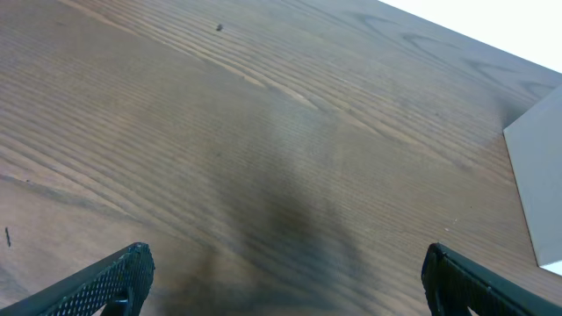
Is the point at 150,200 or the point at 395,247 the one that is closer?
the point at 150,200

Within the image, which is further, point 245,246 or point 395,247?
point 395,247

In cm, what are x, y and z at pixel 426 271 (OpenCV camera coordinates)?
(4.6, 3.6, 9.0)

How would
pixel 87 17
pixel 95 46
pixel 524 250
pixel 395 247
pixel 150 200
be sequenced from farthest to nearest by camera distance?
pixel 87 17 > pixel 95 46 > pixel 524 250 > pixel 395 247 > pixel 150 200

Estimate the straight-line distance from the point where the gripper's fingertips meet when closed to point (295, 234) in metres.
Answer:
0.128

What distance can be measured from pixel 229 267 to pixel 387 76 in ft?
1.028

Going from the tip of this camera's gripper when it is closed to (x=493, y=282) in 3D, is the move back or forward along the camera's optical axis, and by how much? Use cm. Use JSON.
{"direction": "back", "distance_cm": 2.9}

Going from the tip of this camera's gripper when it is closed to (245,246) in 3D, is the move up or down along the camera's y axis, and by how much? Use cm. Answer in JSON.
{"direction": "down", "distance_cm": 3.0}

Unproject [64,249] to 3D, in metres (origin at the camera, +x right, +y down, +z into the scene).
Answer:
(-0.139, 0.058, 0.179)

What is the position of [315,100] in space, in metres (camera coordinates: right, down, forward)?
(0.037, -0.064, 0.318)

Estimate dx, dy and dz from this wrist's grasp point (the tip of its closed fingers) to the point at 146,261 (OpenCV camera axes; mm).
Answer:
(-45, 1, 0)

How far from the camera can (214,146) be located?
0.252 metres

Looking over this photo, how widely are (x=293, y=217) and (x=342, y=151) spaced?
0.091m

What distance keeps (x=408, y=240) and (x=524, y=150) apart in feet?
0.656

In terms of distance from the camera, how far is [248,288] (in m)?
0.191

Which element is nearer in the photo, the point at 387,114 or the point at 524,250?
the point at 524,250

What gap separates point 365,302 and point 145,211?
0.562ft

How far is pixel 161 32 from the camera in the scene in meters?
0.328

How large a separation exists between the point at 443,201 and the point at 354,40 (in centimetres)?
26.1

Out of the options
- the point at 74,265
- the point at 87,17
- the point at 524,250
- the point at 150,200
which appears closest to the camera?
the point at 74,265

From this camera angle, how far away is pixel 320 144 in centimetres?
28.1

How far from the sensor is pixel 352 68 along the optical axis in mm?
371

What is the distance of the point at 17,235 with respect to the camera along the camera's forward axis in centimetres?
17.8

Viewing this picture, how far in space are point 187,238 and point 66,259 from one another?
2.86 inches

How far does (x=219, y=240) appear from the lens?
0.671 feet

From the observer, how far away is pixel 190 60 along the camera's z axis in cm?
31.0

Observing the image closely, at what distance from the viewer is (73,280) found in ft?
0.228
